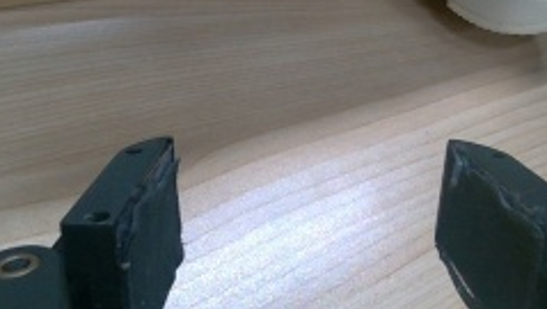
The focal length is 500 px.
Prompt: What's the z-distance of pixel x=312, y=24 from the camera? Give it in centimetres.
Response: 26.7 centimetres

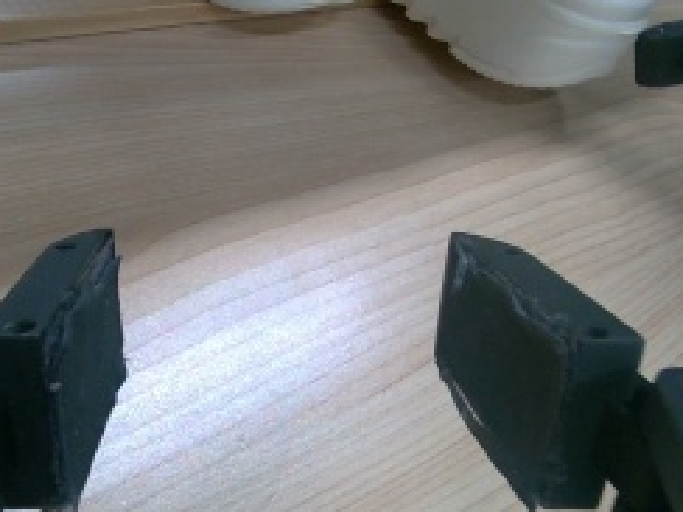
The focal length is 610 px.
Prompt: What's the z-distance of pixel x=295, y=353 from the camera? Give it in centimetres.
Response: 18.2 centimetres

